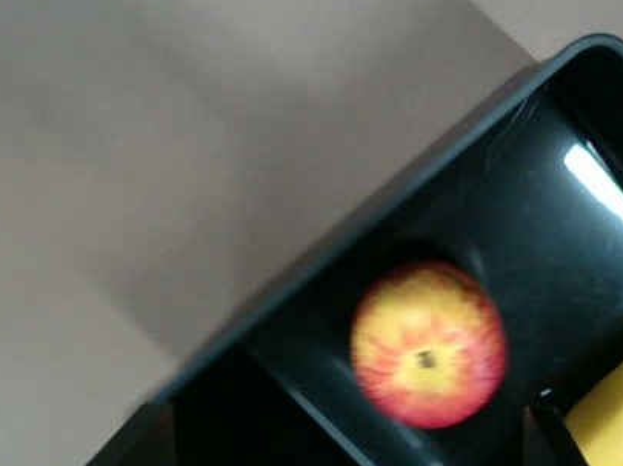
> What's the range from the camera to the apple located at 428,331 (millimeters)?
Approx. 255 millimeters
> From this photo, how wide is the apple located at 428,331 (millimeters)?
Approx. 71 millimeters
